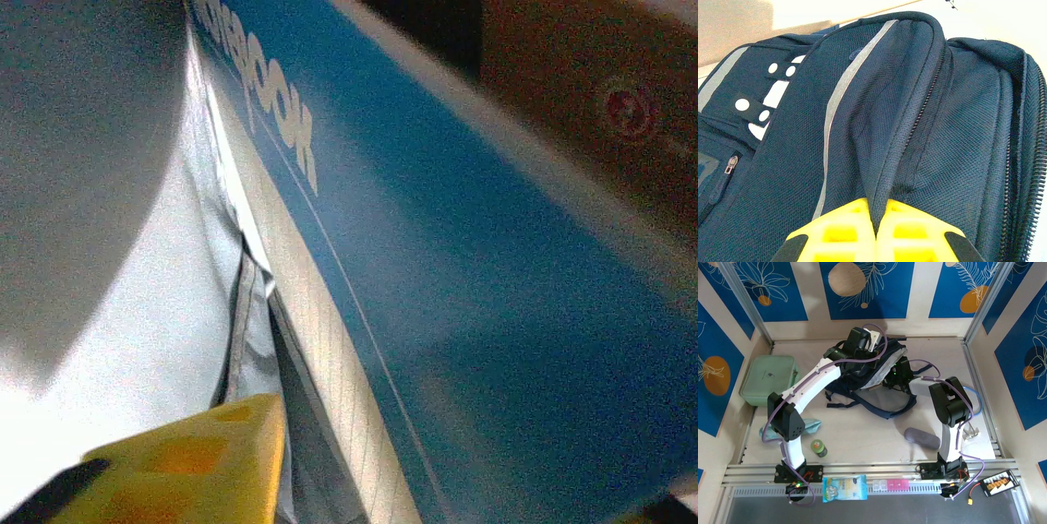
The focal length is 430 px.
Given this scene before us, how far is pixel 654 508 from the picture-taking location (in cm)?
5.2

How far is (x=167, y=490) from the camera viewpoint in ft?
0.192

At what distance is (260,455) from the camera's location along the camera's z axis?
76 mm

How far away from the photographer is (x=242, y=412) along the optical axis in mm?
81

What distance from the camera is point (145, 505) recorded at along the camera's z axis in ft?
0.195

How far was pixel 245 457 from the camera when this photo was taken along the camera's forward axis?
6.8 cm

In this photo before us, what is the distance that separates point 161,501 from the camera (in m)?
0.059

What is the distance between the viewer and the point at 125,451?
6.6cm

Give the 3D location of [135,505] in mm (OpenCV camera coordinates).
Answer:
(-30, 34, 60)

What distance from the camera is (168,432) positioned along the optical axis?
7.2 cm
